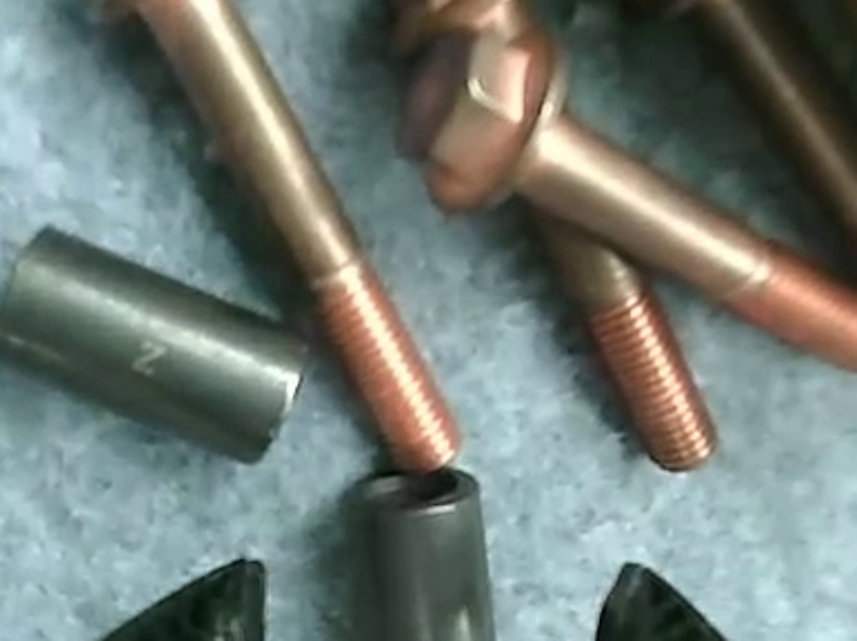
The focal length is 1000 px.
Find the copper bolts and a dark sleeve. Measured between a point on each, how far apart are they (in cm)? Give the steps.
Copper bolts: pixel (269, 158), depth ≈ 11.4 cm
Dark sleeve: pixel (427, 577), depth ≈ 12.2 cm
Difference across the image ≈ 5.3 cm
Depth difference = 12.2 − 11.4 = 0.8 cm
Straight-line distance = √(difference across the image² + depth difference²) = √(5.3² + 0.8²) = 5.4 cm
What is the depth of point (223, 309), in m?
0.12
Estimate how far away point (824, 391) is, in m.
0.14
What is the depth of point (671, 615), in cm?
11.1
